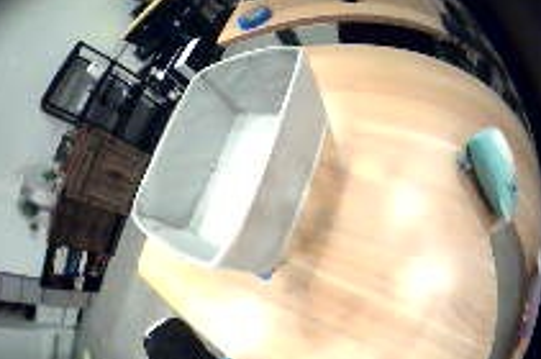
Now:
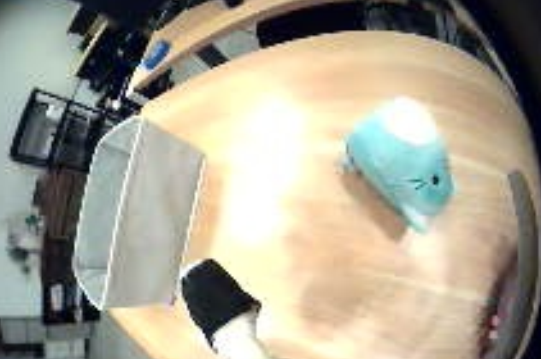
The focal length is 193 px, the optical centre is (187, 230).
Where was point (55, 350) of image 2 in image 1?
[46, 314]
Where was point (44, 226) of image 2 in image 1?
[62, 184]
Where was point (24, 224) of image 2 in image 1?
[41, 178]
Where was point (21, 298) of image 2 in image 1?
[23, 255]
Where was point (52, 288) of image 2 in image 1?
[58, 250]
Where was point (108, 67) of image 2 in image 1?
[159, 37]
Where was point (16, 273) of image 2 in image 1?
[22, 228]
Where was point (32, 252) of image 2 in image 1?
[43, 209]
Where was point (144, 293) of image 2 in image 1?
[253, 258]
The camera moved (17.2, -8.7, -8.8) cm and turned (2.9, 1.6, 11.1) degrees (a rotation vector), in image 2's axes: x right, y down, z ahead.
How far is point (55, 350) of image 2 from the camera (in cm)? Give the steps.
Same point in image 1: (46, 314)
Lens distortion: too large to triangulate
Depth ≈ 237.1 cm
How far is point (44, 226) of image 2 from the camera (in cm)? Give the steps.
Same point in image 1: (62, 184)
Lens distortion: too large to triangulate
Depth ≈ 189.2 cm
